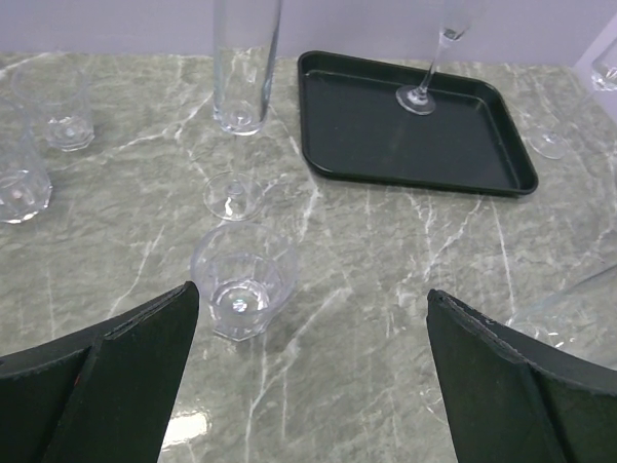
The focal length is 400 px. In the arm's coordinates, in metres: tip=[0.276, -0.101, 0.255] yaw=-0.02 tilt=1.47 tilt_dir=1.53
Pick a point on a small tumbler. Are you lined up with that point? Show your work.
Small tumbler: at (243, 280)
Where the gripper would land if it went straight down: (253, 419)
Offset right in the picture ≈ -0.026 m
Offset up in the picture ≈ 0.129 m
Picture right, in the arm's axes = (cos(yaw), sin(yaw)) = (cos(-0.02), sin(-0.02)) = (1.000, -0.020)
Picture up, in the arm's axes = (-sin(yaw), cos(yaw)) = (0.020, 1.000)
Move = offset right * picture right + offset up * picture up = -0.026 * (1.000, -0.020) + 0.129 * (0.020, 1.000) = (-0.023, 0.130) m
New position = tip + move = (0.276, -0.101) + (-0.023, 0.130) = (0.253, 0.029) m
Distance to move = sqrt((-0.023)^2 + 0.130^2) = 0.132 m
Lined up (within 0.02 m)? 0.132 >= 0.02, so no
